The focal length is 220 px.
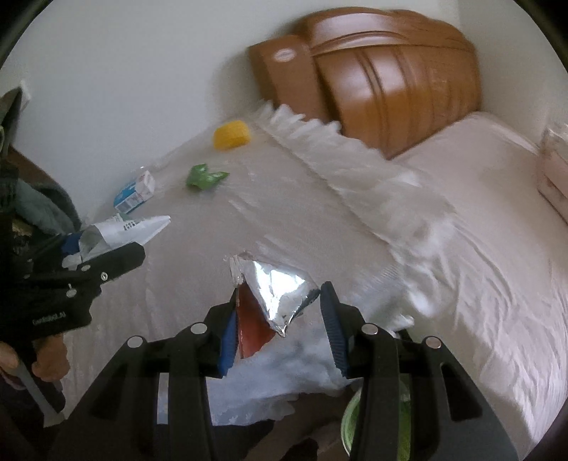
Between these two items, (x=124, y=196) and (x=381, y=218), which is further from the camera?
(x=124, y=196)

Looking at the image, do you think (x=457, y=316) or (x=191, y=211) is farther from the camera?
(x=457, y=316)

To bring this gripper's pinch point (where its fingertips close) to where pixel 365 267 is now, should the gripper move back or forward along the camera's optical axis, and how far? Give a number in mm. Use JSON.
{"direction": "forward", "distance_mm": 75}

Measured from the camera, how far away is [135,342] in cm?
6.1

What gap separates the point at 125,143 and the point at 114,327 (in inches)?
19.23

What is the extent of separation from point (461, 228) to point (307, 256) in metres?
0.57

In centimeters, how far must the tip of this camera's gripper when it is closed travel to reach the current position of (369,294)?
10.8

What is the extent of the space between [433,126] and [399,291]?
0.92 meters

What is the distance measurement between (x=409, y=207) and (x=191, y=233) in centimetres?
29.3

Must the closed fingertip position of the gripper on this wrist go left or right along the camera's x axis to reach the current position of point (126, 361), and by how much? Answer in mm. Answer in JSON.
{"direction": "left", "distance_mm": 55}

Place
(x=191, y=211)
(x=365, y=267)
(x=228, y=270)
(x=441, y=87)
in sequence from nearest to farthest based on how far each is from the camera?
(x=365, y=267) < (x=228, y=270) < (x=191, y=211) < (x=441, y=87)

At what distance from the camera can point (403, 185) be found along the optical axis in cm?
22.8

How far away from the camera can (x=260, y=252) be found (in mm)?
250

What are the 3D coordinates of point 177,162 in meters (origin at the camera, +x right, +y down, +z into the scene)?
(-0.262, -0.176, 0.477)

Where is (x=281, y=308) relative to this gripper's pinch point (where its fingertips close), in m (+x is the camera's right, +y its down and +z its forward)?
(-0.002, 0.003, -0.019)

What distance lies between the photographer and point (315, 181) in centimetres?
29.5

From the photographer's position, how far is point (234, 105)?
54.0 centimetres

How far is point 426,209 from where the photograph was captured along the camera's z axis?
0.695ft

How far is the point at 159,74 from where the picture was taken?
38.6 cm

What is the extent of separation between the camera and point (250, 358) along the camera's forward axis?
7.13 inches

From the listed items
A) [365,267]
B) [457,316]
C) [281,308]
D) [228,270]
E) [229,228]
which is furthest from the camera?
[457,316]

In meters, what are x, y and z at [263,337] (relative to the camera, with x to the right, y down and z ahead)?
(-0.010, 0.055, 0.106)

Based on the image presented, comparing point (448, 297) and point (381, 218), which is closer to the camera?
point (381, 218)

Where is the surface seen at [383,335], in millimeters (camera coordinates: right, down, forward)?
(37, 38, 68)

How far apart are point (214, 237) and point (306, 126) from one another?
269 mm

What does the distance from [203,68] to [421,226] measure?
608mm

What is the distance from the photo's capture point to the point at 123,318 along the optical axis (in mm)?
245
